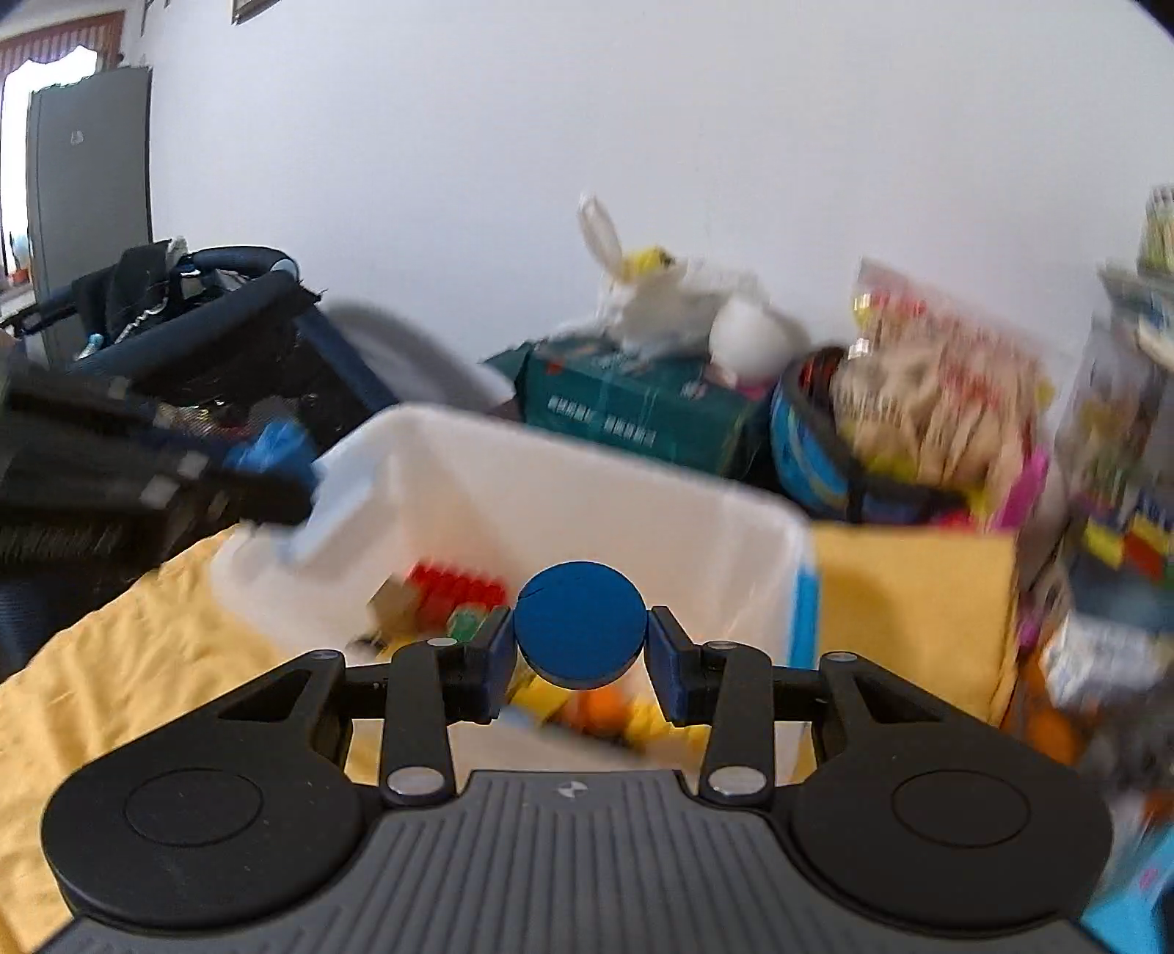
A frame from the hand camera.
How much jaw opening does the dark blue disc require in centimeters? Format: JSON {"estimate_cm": 2.8}
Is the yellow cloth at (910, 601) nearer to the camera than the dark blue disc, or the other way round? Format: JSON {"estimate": "dark blue disc"}
